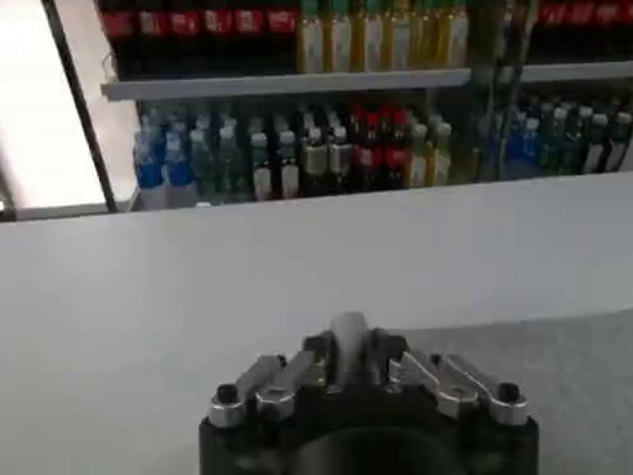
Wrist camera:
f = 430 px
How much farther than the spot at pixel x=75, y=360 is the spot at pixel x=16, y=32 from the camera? 123.8 centimeters
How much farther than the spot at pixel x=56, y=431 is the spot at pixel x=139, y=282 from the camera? 8.7 centimeters
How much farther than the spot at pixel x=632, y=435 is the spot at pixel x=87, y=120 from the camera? 75.0 centimeters
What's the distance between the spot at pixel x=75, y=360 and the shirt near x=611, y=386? 26.9 centimeters
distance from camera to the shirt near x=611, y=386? 20.0 centimeters
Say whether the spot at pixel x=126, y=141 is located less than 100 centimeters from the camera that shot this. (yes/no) No
